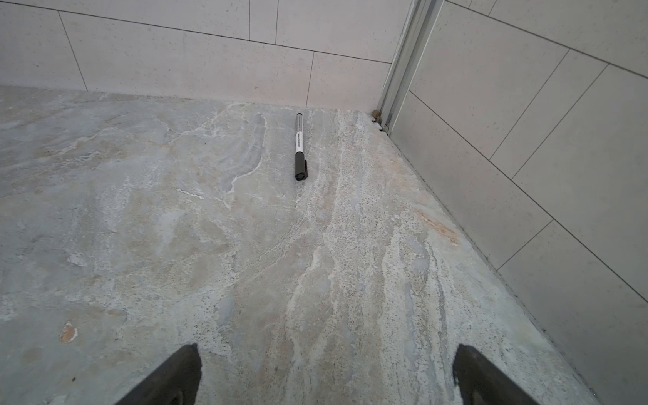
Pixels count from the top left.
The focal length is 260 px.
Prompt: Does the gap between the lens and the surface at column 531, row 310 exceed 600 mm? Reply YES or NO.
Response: NO

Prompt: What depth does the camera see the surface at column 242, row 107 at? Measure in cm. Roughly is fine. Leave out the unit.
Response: 39

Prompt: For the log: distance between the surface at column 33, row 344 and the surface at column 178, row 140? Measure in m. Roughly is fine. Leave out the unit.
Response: 0.21

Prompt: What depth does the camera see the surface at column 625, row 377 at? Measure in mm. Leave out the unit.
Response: 202

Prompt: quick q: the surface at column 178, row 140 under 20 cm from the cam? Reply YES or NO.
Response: NO

